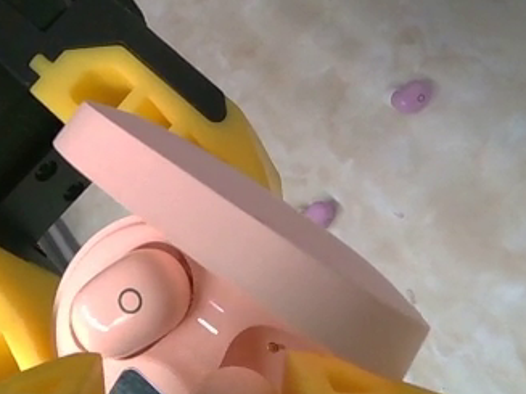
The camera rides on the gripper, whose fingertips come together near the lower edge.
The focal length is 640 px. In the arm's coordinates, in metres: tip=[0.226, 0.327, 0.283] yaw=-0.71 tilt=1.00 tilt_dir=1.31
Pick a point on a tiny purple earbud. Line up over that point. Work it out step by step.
Tiny purple earbud: at (410, 98)
Where the gripper would land: (196, 384)
Offset right in the picture ≈ -0.022 m (measured in the arm's xy plane; from this camera angle, the point appears right of the landing spot)
Offset up in the picture ≈ 0.165 m
Picture right, in the arm's axes = (cos(yaw), sin(yaw)) = (cos(-0.71), sin(-0.71)) = (0.758, -0.652)
Picture up, in the arm's axes = (-sin(yaw), cos(yaw)) = (0.652, 0.758)
Move = offset right × picture right + offset up × picture up = -0.022 × (0.758, -0.652) + 0.165 × (0.652, 0.758) = (0.091, 0.139) m
Goal = tip + move = (0.226, 0.327) + (0.091, 0.139) = (0.317, 0.466) m
Distance to move = √(0.091² + 0.139²) = 0.166 m
Lined up already (within 0.02 m)? 0.166 ≥ 0.02, so no
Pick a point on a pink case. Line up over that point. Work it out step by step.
Pink case: at (275, 283)
Where the gripper would land: (196, 384)
Offset right in the picture ≈ 0.022 m
Offset up in the picture ≈ 0.010 m
Picture right, in the arm's axes = (cos(yaw), sin(yaw)) = (cos(-0.71), sin(-0.71)) = (0.758, -0.652)
Picture up, in the arm's axes = (-sin(yaw), cos(yaw)) = (0.652, 0.758)
Move = offset right × picture right + offset up × picture up = 0.022 × (0.758, -0.652) + 0.010 × (0.652, 0.758) = (0.023, -0.007) m
Goal = tip + move = (0.226, 0.327) + (0.023, -0.007) = (0.249, 0.320) m
Distance to move = √(0.023² + (-0.007)²) = 0.024 m
Lined up already (within 0.02 m)? 0.024 ≥ 0.02, so no
